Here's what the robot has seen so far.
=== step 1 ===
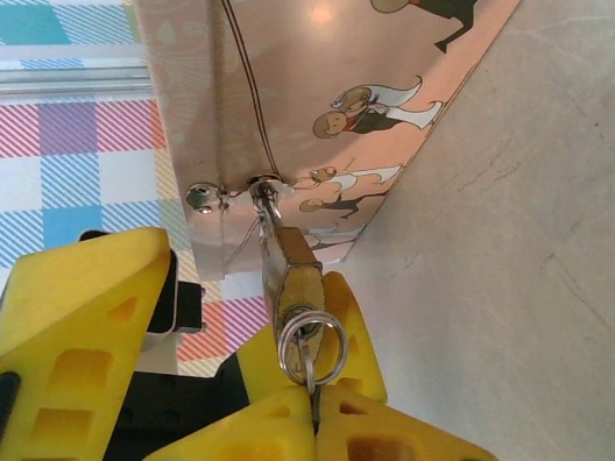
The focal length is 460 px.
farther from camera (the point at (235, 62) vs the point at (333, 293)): The point at (333, 293).
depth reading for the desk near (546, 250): 11 centimeters.
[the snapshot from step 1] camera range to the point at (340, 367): 11 centimeters.
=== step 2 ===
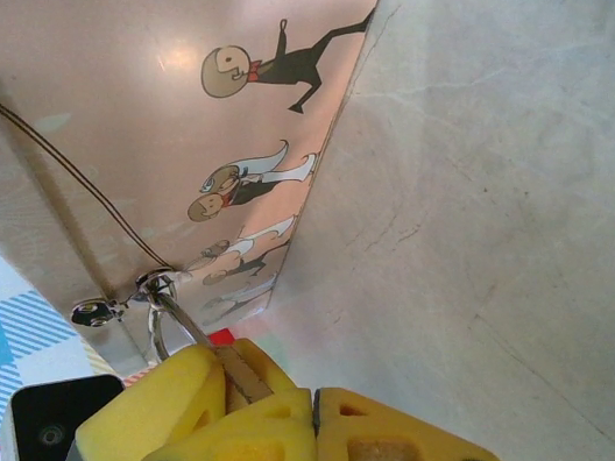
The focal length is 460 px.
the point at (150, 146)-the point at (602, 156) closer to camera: The point at (602, 156).
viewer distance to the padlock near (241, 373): 11 centimeters.
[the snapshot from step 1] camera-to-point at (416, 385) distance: 19 centimeters.
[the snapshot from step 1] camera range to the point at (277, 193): 17 centimeters.
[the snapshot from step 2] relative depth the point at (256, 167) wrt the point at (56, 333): -53 centimeters.
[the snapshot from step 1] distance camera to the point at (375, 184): 19 centimeters.
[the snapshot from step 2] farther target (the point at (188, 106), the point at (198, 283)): The point at (198, 283).
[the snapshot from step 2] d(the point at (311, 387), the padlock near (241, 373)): 14 centimeters.
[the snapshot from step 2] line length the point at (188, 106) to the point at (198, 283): 10 centimeters.
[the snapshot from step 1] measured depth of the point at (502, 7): 11 centimeters.
